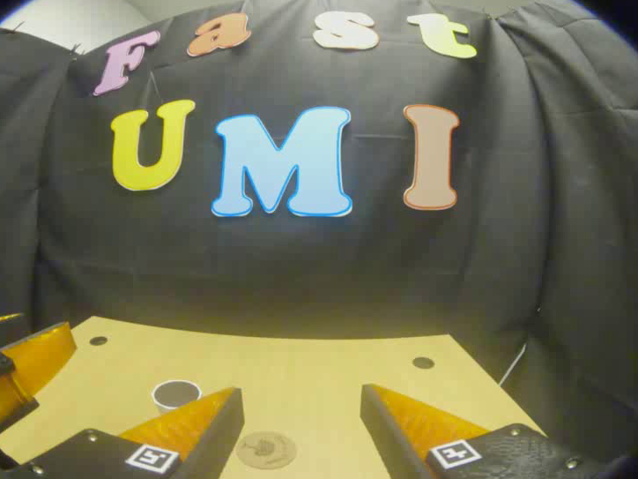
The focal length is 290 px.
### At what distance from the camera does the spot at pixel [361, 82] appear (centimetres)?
64.9 cm.

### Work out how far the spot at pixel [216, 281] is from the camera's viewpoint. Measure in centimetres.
72.1 cm.

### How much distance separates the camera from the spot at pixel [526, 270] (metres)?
0.648 m.

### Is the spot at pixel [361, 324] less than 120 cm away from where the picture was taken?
Yes.

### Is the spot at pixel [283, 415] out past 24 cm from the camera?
Yes.

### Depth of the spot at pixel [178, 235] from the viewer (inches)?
28.3 in.

